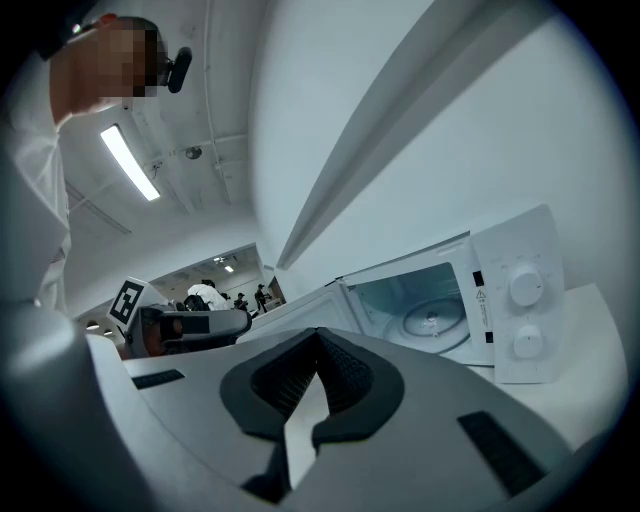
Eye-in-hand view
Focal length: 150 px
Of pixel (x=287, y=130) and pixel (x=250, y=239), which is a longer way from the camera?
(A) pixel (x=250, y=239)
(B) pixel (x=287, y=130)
(A) pixel (x=250, y=239)

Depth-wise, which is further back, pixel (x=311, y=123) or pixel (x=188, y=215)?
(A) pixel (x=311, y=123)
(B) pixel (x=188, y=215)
(B) pixel (x=188, y=215)

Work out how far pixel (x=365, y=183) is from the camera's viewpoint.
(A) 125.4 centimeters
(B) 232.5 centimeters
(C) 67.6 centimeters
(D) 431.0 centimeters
(C) 67.6 centimeters

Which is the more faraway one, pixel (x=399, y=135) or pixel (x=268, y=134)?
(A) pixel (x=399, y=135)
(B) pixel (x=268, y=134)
(B) pixel (x=268, y=134)

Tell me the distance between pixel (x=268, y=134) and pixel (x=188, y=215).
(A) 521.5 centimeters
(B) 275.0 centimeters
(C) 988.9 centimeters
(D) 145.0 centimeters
(B) 275.0 centimeters

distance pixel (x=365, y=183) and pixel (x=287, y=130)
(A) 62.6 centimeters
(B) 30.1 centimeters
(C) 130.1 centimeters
(A) 62.6 centimeters

